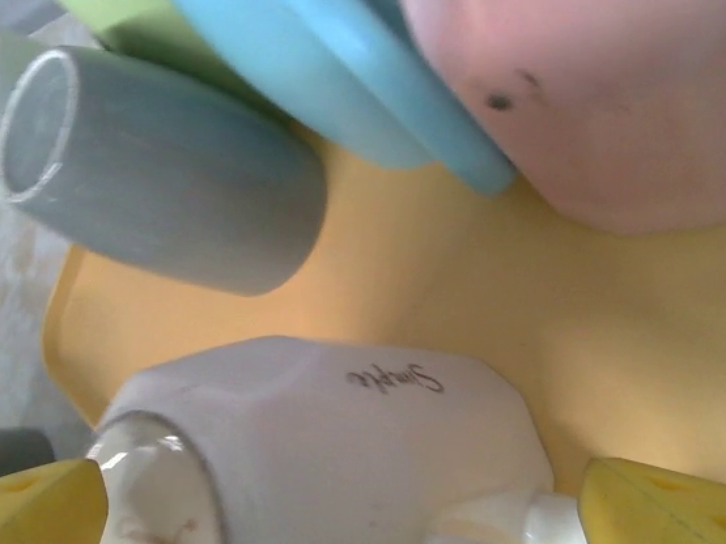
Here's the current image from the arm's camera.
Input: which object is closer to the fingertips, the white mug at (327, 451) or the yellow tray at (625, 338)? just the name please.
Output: white mug
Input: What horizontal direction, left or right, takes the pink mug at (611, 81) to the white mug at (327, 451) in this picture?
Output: left
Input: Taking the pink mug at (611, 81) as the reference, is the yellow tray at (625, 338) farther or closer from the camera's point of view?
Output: farther
